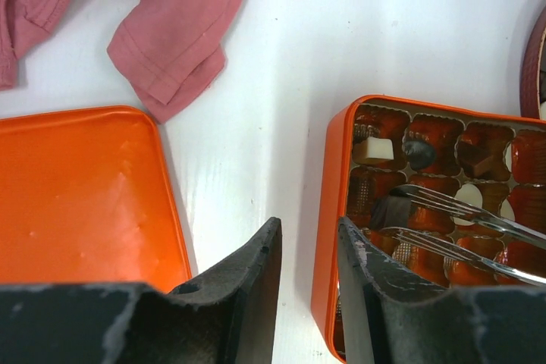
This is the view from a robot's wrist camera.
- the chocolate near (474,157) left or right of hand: right
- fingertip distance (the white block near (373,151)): 4.2 inches
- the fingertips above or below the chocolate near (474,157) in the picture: below
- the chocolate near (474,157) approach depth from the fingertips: 3.8 inches
